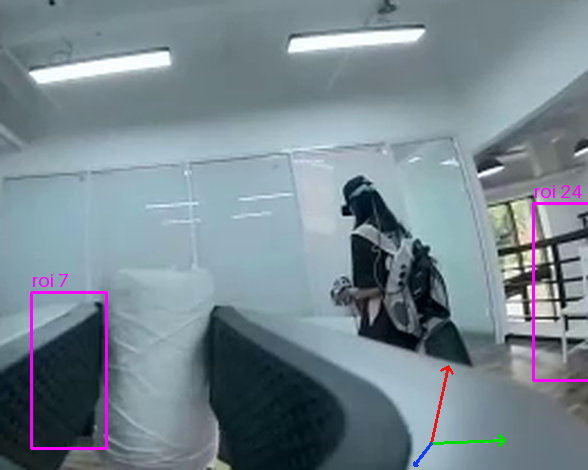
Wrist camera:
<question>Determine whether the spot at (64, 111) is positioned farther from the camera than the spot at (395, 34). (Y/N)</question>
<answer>Y</answer>
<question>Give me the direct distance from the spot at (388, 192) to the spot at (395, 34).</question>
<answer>1.52 m</answer>
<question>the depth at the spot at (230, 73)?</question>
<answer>3.31 m</answer>
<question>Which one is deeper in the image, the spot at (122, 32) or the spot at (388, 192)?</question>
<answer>The spot at (388, 192)</answer>
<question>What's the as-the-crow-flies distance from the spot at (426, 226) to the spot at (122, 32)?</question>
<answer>3.52 m</answer>
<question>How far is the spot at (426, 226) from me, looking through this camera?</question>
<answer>3.57 m</answer>
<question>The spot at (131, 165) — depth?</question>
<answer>3.01 m</answer>
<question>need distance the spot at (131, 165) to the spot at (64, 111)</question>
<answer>1.08 m</answer>
